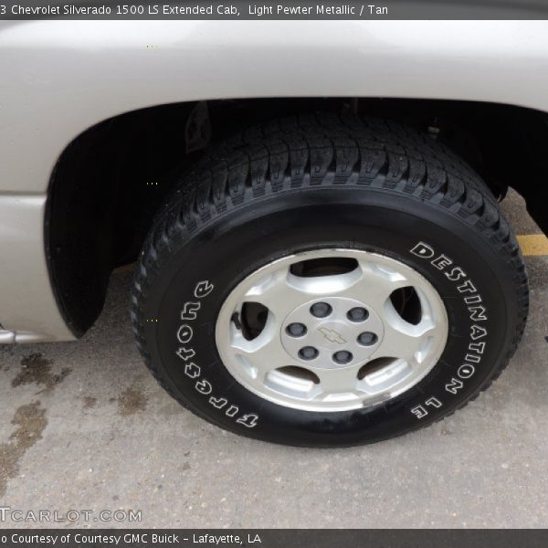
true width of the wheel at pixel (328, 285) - 0.71 meters
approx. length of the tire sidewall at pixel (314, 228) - 0.67 meters
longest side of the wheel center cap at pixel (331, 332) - 0.19 meters
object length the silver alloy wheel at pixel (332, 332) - 0.45 meters
